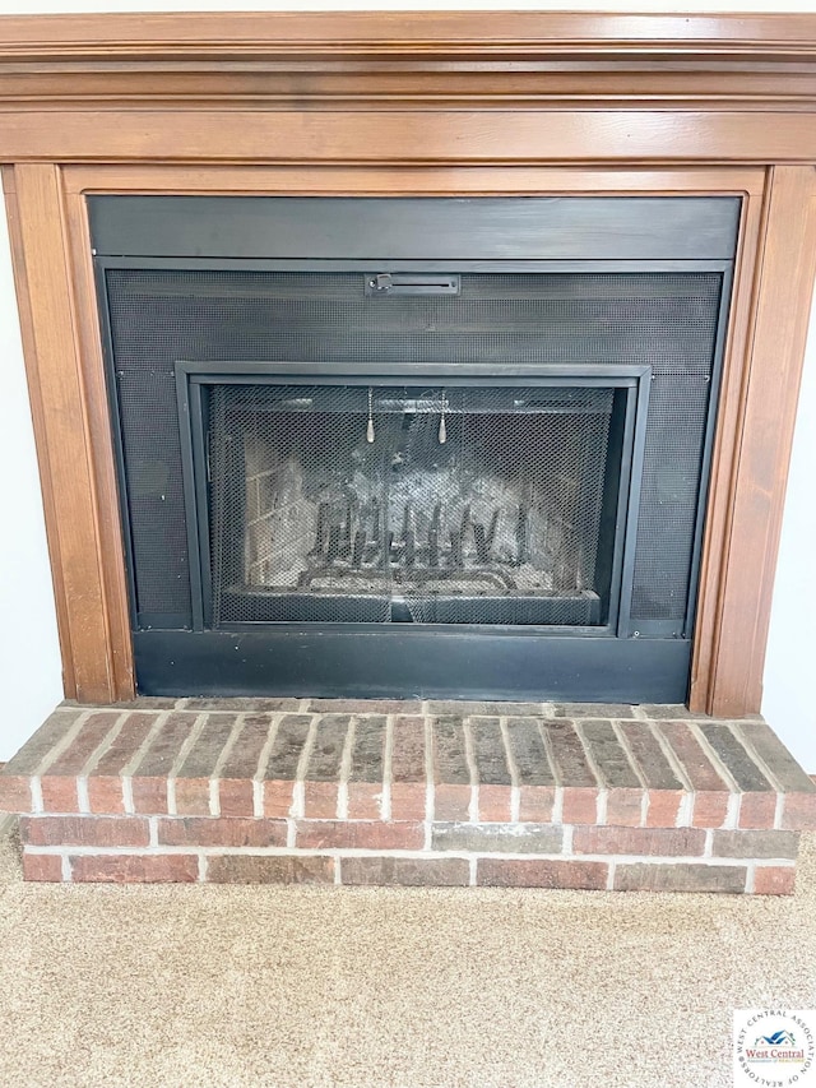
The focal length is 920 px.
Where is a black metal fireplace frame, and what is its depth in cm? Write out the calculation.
Pixel: (415, 251)
Opposite edges: (409, 200), (420, 695)
Size in the image = √((420 - 409)² + (695 - 200)²) = 495 px
Actual size ≈ 76.9 cm
Distance = focal length · actual size / size in the image = 920 · 76.9 / 495 = 142.9 cm
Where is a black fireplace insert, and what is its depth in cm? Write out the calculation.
Pixel: (416, 441)
Opposite edges: (115, 436), (706, 447)
Size in the image = √((706 - 115)² + (447 - 436)²) = 591 px
Actual size ≈ 98.4 cm
Distance = focal length · actual size / size in the image = 920 · 98.4 / 591 = 153.2 cm
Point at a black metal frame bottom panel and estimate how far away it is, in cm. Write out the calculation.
Pixel: (413, 666)
Opposite edges: (138, 662), (689, 670)
Size in the image = √((689 - 138)² + (670 - 662)²) = 551 px
Actual size ≈ 95.3 cm
Distance = focal length · actual size / size in the image = 920 · 95.3 / 551 = 159.1 cm
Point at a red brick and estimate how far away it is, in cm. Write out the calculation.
Pixel: (640, 841)
Opposite edges: (573, 839), (704, 842)
Size in the image = √((704 - 573)² + (842 - 839)²) = 131 px
Actual size ≈ 20.2 cm
Distance = focal length · actual size / size in the image = 920 · 20.2 / 131 = 141.9 cm
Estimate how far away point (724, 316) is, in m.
1.441
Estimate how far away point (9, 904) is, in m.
1.405
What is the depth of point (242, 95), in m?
1.344
